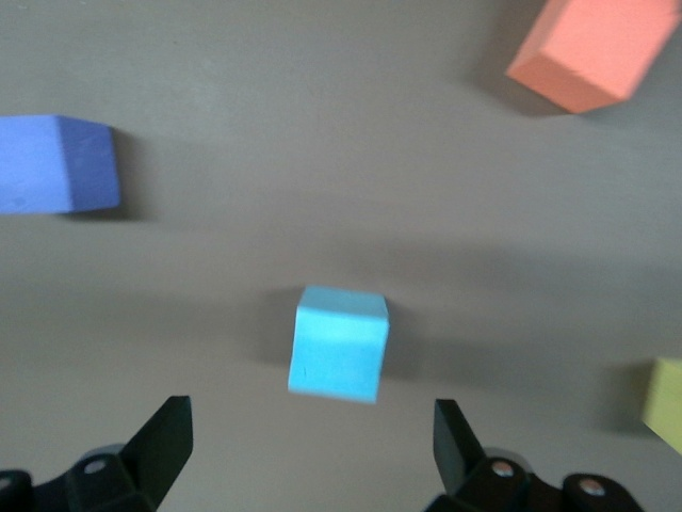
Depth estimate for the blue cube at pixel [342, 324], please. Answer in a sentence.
The blue cube at pixel [342, 324] appears at a camera distance of 278 mm.
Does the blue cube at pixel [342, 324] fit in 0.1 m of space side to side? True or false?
true
